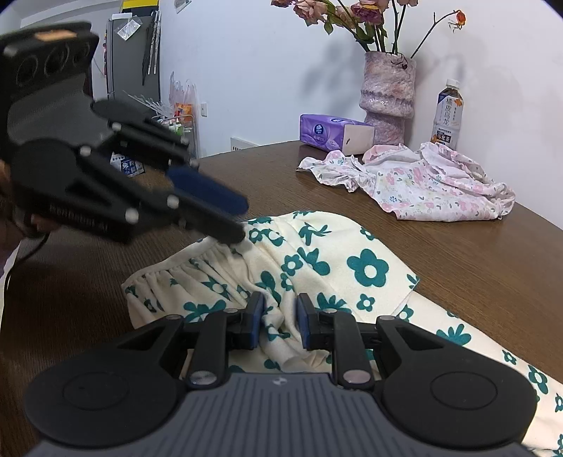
In terms of depth, which comes first from the camera: the brown table located at [475, 253] or the drink bottle located at [448, 112]? Answer: the brown table
Under 84 centimetres from the camera, the pink floral garment located at [422, 182]? (Y/N) Answer: Y
At what distance from the camera does the purple tissue pack located at [334, 133] appear, in centimeters? Answer: 47.7 centimetres
